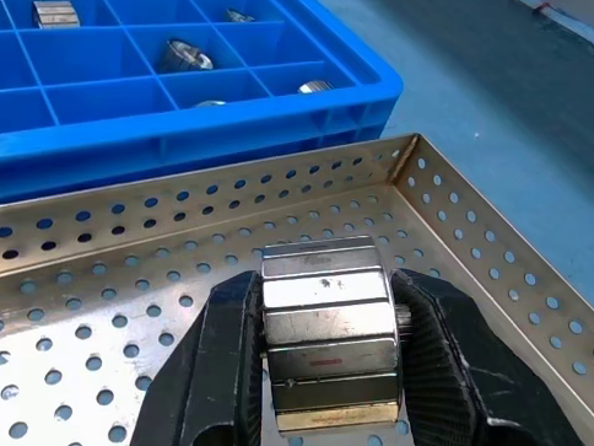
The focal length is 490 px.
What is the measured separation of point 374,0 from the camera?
0.509 meters

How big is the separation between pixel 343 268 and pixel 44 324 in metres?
0.153

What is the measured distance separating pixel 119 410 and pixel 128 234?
80mm

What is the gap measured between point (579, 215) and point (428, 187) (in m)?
0.137

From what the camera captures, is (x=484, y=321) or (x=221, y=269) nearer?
(x=484, y=321)

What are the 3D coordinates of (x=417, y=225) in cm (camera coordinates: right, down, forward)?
(7.2, 0.2, 29.5)

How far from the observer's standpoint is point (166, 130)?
0.667 ft

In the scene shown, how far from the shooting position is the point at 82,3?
1.006ft

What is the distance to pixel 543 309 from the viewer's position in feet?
0.787

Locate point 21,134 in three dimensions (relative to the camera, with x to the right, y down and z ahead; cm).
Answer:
(-10.3, -3.3, 17.9)

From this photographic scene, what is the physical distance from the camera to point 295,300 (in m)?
0.083

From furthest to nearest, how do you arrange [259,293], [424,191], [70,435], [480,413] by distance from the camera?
[424,191] > [70,435] > [259,293] > [480,413]

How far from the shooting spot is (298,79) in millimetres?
307

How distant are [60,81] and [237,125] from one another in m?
0.129

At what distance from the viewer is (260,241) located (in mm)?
253

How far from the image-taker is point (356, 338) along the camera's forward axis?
81 mm

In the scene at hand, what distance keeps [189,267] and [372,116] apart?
13.3cm

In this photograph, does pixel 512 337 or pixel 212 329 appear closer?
pixel 212 329

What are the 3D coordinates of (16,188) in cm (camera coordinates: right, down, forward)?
(-10.8, -1.3, 18.3)

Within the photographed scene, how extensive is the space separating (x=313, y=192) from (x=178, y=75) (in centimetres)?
9.7

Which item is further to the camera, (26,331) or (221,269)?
(221,269)

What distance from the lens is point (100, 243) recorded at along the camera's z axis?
21.8cm

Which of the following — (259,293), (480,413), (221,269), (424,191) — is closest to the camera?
(480,413)
